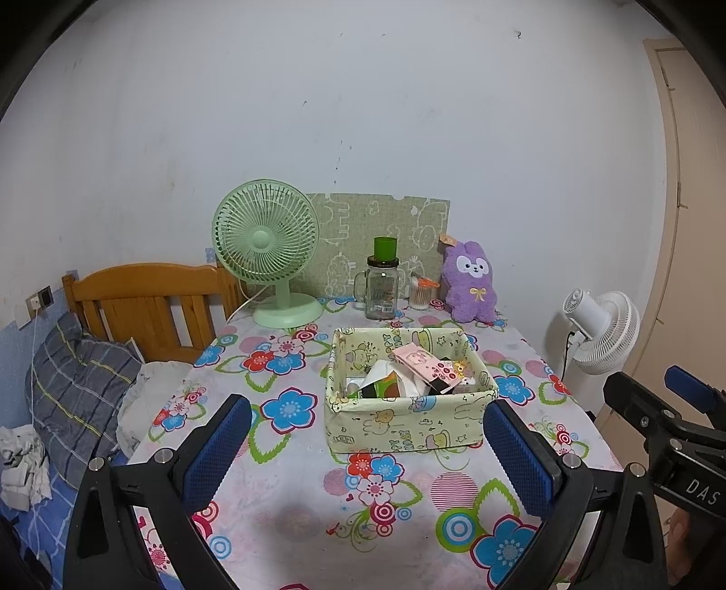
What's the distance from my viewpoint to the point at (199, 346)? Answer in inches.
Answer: 32.1in.
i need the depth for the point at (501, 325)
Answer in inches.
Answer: 25.8in.
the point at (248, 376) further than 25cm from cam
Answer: Yes.
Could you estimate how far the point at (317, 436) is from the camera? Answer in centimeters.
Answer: 34.8cm.
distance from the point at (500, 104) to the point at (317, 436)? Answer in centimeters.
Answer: 90.3cm.
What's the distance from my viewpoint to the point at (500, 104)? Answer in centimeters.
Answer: 54.6cm.
